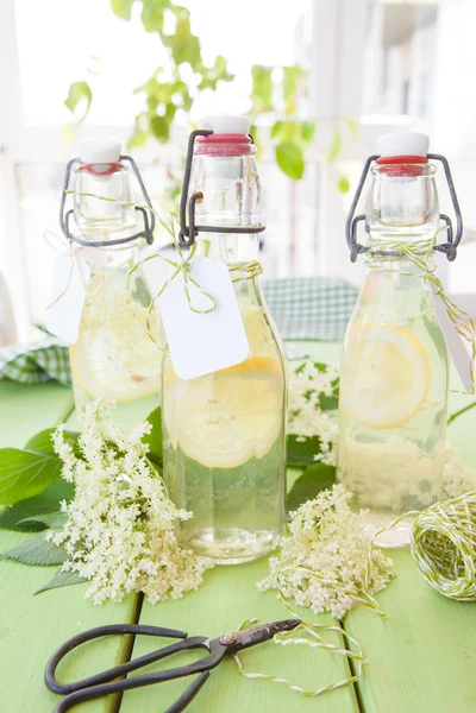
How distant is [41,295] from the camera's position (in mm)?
2676

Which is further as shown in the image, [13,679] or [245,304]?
[245,304]

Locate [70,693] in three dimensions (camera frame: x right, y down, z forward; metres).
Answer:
(-0.09, 0.18, 0.37)

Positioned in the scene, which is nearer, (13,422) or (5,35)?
(13,422)

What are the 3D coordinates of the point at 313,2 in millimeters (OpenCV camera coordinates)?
(268, -1255, 2381)

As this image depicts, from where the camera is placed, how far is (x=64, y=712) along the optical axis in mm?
353

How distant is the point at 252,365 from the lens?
0.48m

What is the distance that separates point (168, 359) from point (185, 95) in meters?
1.31

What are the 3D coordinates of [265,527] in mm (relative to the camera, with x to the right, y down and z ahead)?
(21, 129, 509)

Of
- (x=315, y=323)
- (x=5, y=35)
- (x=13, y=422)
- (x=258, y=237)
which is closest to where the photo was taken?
(x=258, y=237)

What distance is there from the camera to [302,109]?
2541 millimetres

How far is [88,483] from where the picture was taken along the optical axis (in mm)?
489

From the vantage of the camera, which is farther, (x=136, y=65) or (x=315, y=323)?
(x=136, y=65)

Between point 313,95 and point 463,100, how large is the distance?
0.56m

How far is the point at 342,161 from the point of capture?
2539 millimetres

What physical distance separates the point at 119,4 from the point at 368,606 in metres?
1.38

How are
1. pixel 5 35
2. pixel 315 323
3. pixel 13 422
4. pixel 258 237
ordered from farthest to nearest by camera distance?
pixel 5 35
pixel 315 323
pixel 13 422
pixel 258 237

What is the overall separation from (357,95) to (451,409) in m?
1.96

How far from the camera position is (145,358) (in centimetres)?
65

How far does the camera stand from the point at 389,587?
0.47 m

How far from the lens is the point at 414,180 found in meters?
0.47

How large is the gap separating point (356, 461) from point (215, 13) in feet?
7.28

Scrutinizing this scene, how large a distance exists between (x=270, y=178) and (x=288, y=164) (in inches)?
45.9
